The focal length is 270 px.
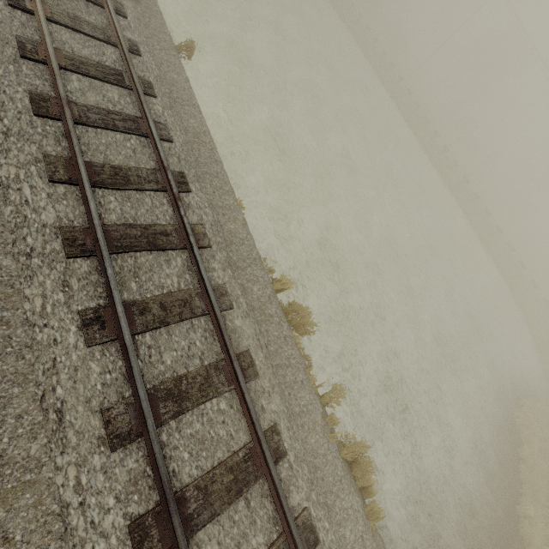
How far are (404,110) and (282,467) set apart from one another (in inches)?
1331

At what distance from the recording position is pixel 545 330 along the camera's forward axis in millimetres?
23953

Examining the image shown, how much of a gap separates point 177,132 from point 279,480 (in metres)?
7.63

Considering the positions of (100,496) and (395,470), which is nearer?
(100,496)

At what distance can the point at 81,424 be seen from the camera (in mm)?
3508

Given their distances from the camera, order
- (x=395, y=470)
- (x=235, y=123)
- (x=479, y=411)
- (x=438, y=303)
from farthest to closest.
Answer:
(x=438, y=303), (x=479, y=411), (x=235, y=123), (x=395, y=470)

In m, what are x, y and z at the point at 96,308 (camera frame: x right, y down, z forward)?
(-2.65, 0.50, 4.09)

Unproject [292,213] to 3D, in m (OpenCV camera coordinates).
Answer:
(0.66, -2.30, 10.27)

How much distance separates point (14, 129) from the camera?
454 cm

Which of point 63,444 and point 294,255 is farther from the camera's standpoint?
point 294,255

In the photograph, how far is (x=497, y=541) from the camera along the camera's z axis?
28.0 feet

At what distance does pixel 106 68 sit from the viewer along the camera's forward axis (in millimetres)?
6191

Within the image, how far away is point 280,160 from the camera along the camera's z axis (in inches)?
453

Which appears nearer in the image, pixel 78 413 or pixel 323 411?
pixel 78 413

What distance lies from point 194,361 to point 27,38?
22.9ft

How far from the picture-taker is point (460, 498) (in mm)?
8438

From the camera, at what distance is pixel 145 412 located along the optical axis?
12.3ft

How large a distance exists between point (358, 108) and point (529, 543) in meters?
25.0

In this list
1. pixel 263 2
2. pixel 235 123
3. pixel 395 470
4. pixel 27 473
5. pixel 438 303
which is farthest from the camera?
pixel 263 2

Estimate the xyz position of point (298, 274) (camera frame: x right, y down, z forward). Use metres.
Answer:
(0.79, -0.01, 8.92)

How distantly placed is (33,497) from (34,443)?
1.79 ft

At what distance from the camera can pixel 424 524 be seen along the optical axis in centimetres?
720
